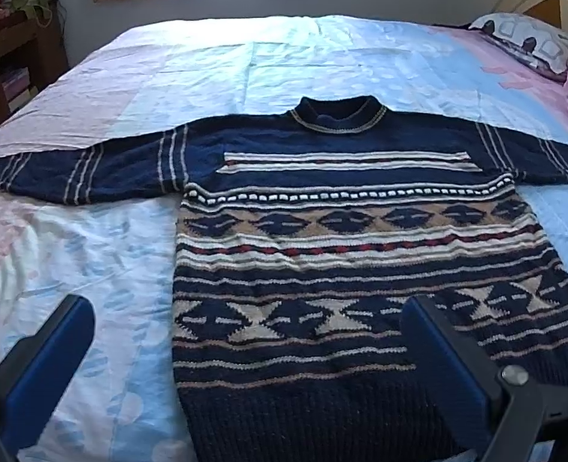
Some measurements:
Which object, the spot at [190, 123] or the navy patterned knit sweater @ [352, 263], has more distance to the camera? the spot at [190, 123]
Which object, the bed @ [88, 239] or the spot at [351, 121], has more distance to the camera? the spot at [351, 121]
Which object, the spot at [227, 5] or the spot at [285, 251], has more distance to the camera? the spot at [227, 5]
